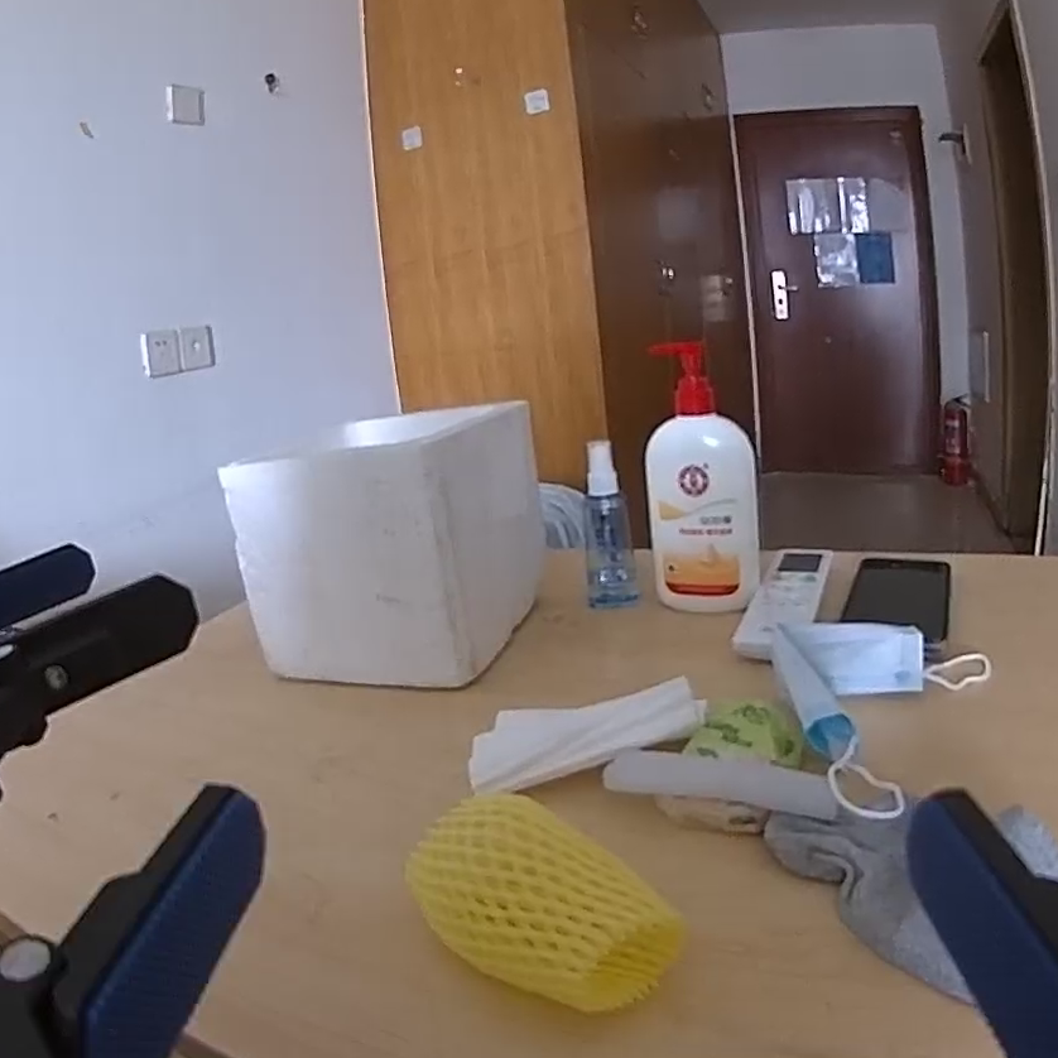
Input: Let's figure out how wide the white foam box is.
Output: 22.8 centimeters
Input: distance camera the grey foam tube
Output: 32.4 centimeters
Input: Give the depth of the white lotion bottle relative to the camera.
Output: 55.7 centimeters
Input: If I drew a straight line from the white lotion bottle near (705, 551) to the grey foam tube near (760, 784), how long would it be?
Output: 25.7 centimeters
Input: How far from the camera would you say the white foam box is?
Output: 46.7 centimeters
